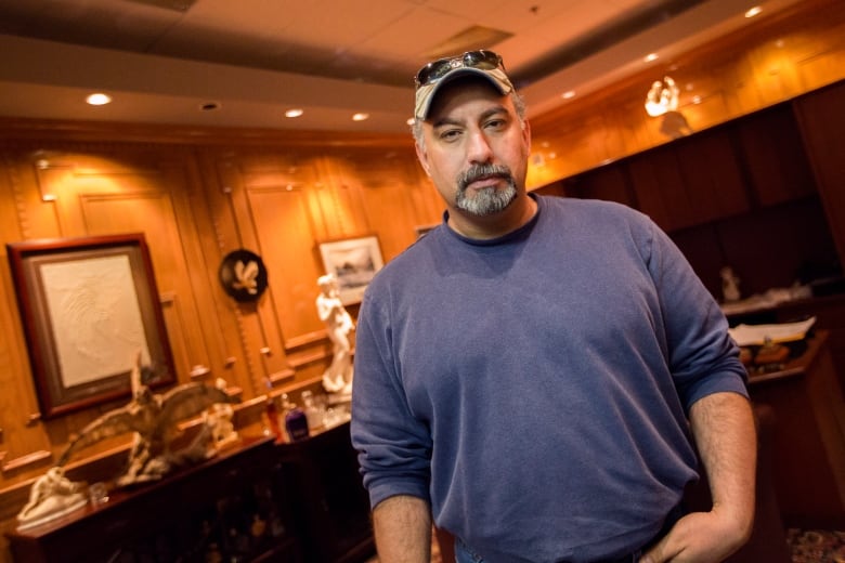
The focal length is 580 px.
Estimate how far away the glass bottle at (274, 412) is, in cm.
359.2
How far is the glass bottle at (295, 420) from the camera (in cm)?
334.4
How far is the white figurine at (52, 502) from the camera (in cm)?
250.0
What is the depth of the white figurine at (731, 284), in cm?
469.1
